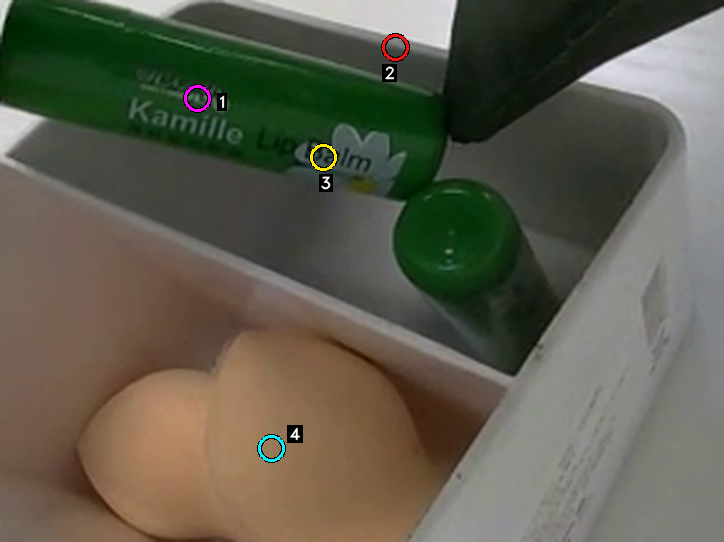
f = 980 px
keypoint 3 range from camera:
0.141 m
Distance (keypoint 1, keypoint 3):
0.021 m
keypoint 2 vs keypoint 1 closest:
Keypoint 1
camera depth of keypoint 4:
0.145 m
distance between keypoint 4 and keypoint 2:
0.068 m
